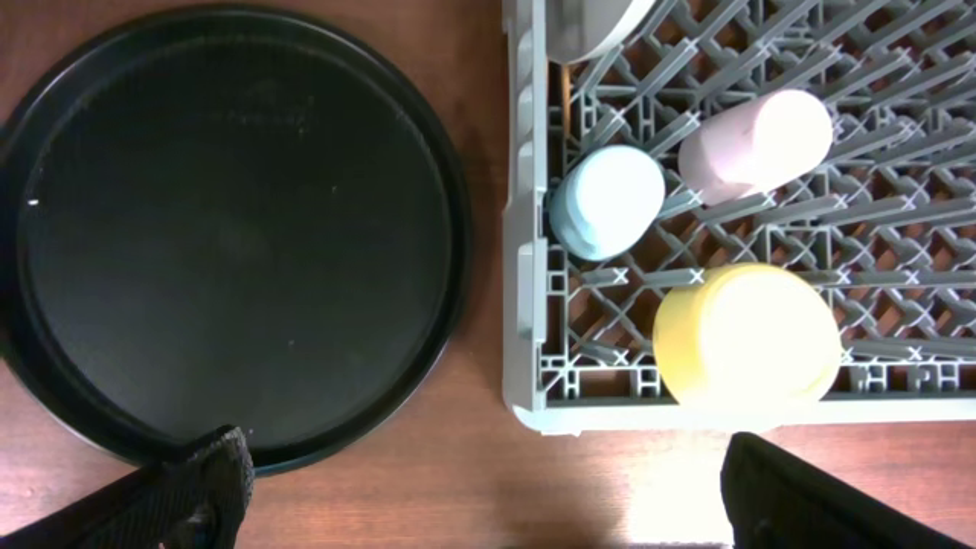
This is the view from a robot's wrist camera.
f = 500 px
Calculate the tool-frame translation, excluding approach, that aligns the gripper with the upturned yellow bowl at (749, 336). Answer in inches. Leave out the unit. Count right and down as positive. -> 6.6, 3.8
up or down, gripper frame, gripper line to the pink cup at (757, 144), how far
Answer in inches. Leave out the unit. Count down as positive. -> -0.5
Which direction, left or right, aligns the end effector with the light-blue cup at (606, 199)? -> right
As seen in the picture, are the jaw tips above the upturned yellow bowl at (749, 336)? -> no
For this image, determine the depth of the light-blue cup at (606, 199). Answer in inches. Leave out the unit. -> 12.4
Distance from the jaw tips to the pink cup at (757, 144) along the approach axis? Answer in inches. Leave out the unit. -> 10.2
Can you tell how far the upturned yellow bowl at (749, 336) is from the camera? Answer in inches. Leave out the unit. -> 12.3
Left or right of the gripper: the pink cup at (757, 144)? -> right
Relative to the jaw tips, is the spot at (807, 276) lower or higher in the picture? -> higher
